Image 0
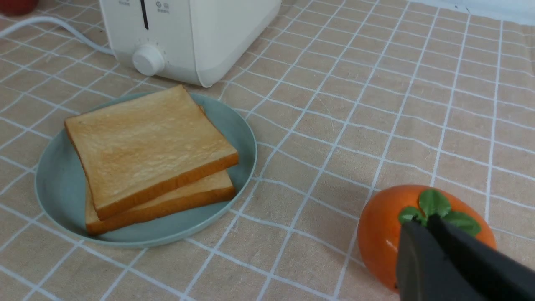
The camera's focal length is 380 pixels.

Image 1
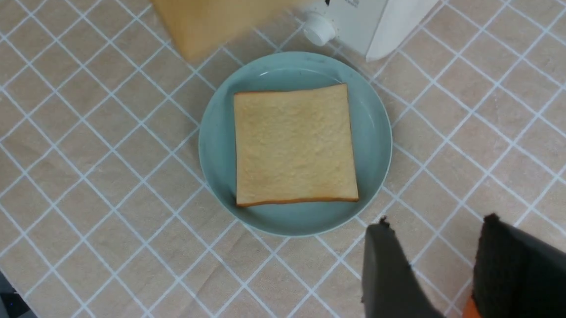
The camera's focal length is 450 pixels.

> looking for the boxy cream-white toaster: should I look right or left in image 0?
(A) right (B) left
(B) left
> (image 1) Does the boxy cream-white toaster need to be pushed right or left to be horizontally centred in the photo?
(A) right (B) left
(B) left
